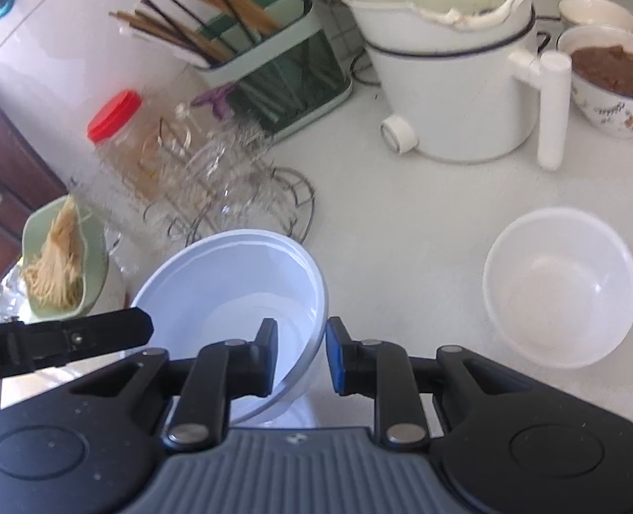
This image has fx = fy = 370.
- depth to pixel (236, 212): 31 cm
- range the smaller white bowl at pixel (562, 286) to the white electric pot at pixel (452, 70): 19 cm
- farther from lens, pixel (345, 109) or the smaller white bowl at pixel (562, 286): Pixel (345, 109)
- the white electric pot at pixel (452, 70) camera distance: 25 cm
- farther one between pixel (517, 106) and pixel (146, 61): Pixel (146, 61)
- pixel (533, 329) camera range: 24 cm
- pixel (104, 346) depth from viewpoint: 14 cm
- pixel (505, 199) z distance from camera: 31 cm
